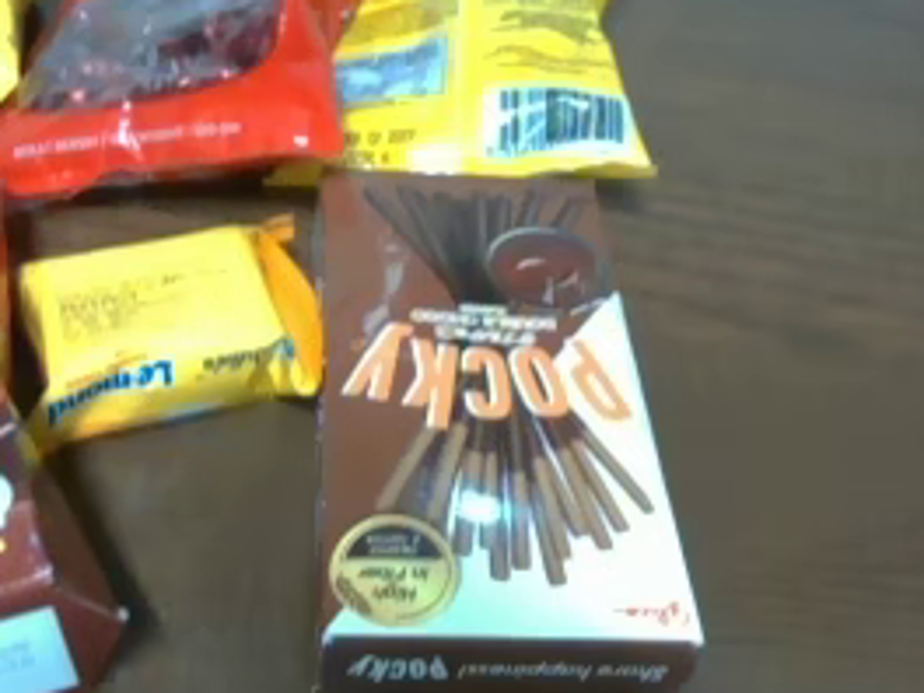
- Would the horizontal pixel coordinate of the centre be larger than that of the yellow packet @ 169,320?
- yes
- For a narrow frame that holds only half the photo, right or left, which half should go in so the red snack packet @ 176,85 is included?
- left
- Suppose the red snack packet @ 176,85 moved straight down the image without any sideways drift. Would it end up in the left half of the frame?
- yes
